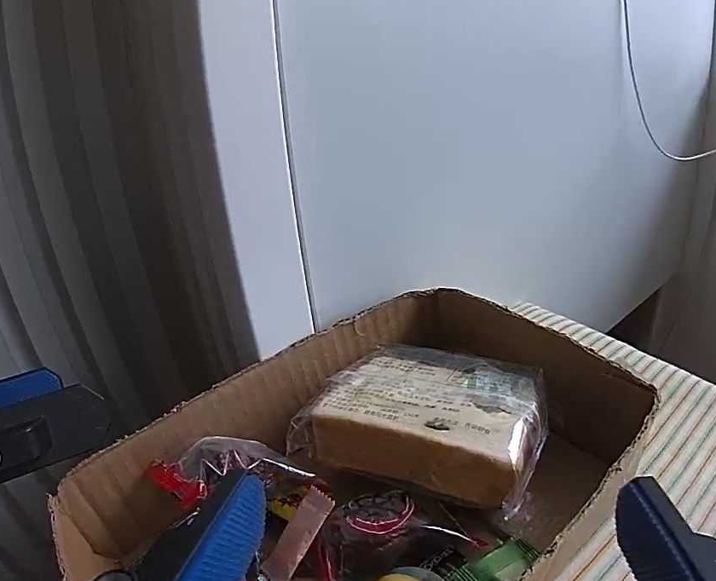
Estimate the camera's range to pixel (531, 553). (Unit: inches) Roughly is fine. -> 8 in
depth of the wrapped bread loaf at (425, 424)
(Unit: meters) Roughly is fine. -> 0.22 m
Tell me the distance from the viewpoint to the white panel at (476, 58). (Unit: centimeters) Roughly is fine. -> 30 cm
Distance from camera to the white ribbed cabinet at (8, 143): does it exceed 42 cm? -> no
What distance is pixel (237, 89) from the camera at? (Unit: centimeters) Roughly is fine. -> 21 cm
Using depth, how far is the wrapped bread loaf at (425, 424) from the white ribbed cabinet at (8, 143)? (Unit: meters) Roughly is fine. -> 0.29 m
